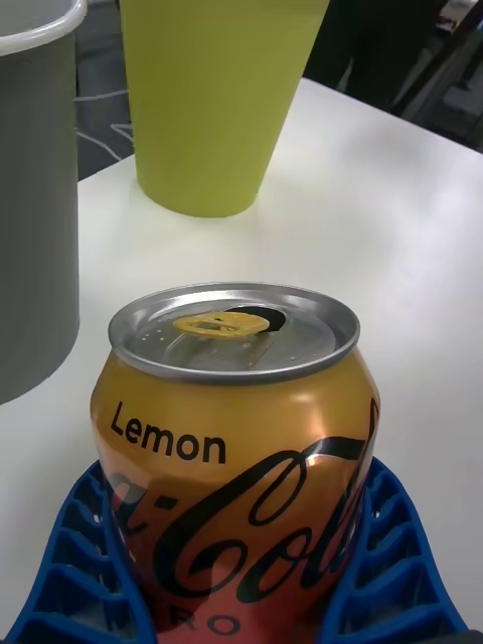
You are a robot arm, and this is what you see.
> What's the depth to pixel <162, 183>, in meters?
0.457
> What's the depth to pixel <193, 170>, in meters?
0.433
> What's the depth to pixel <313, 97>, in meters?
0.819
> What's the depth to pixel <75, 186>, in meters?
0.239
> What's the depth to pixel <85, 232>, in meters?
0.425
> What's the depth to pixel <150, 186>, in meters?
0.472
